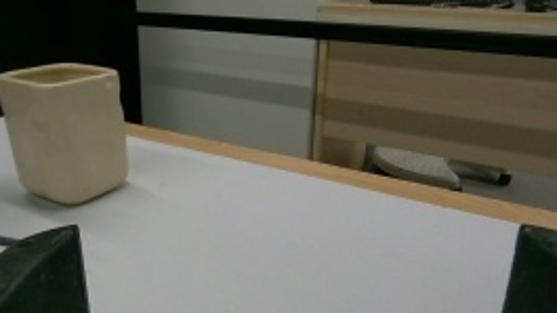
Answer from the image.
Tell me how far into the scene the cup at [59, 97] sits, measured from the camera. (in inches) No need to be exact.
14 in
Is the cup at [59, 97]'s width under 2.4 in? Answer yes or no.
No
